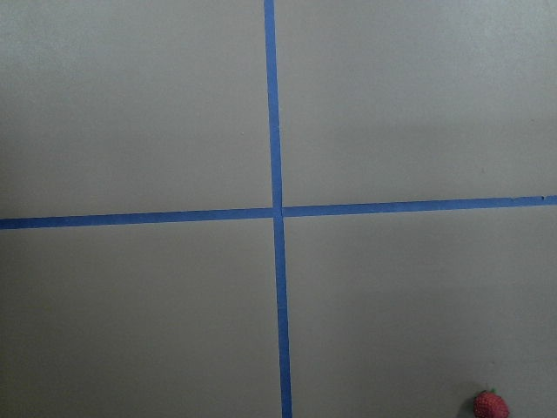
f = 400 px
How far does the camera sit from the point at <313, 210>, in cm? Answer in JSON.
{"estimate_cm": 40.1}
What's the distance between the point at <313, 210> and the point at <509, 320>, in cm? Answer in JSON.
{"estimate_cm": 22.4}
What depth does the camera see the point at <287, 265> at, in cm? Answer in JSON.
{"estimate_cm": 40.0}
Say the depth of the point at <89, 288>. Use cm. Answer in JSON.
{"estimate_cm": 39.7}
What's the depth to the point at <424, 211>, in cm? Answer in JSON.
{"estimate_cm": 40.3}
